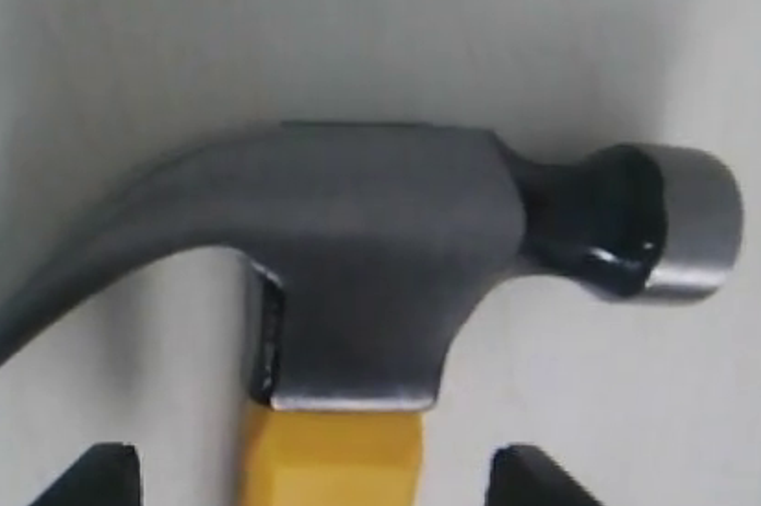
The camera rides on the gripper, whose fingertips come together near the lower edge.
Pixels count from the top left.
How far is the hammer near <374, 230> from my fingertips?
38 millimeters, roughly.
